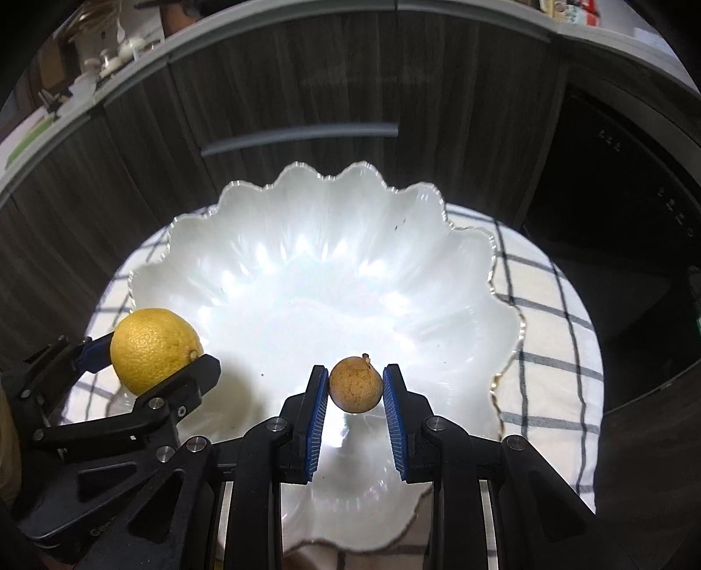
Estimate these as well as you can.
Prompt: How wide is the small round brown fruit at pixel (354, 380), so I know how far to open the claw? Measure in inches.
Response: approx. 0.9 in

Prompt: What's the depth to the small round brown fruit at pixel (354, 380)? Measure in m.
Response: approx. 0.115 m

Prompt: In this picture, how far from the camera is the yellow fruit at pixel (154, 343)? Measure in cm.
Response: approx. 10.7 cm

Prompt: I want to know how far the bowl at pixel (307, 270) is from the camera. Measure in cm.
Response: approx. 24.1 cm

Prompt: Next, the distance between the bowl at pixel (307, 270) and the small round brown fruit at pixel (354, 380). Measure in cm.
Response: approx. 14.7 cm

